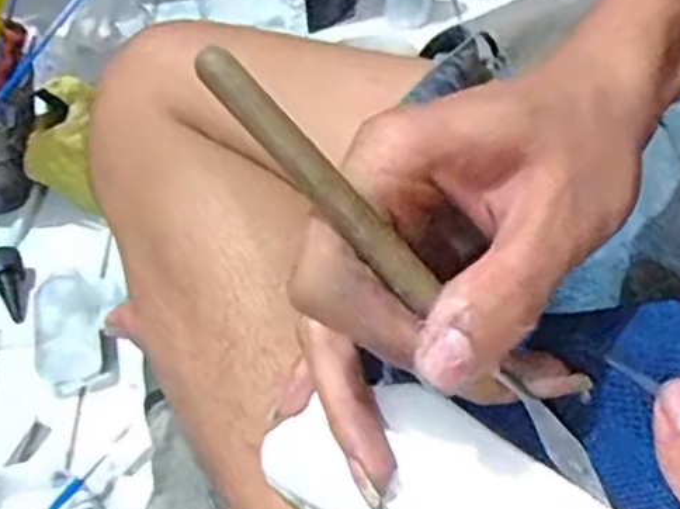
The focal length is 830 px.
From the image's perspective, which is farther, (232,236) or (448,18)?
(448,18)

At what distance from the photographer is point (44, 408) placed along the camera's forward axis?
49.8cm

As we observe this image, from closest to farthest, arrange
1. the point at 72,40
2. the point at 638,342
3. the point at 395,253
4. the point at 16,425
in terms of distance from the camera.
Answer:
the point at 395,253
the point at 638,342
the point at 16,425
the point at 72,40

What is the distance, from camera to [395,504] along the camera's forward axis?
9.06 inches

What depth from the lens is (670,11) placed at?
26.5 cm

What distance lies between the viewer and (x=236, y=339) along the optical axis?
36.2cm

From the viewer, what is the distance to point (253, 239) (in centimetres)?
38.2

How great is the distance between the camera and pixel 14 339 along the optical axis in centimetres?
54.3

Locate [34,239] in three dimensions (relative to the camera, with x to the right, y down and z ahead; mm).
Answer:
(-224, -11, 609)

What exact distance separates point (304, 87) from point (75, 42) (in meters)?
0.292

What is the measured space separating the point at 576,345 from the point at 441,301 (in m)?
0.053

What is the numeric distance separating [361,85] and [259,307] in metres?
0.166

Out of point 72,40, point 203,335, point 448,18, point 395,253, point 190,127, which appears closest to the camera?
point 395,253

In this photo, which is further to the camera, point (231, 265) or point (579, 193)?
point (231, 265)

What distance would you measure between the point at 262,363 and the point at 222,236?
68 mm

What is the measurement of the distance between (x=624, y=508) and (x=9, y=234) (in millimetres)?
520

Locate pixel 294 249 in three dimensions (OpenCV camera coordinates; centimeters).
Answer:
(-2.1, -0.2, 37.8)

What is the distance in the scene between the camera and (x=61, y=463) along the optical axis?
471 millimetres

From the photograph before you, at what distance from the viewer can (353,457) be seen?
0.230 metres

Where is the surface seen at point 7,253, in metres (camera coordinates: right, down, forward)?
(-0.226, 0.000, 0.566)

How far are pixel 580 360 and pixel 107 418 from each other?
13.30 inches

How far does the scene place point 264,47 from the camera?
473 millimetres

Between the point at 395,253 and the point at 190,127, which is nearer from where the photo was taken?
the point at 395,253
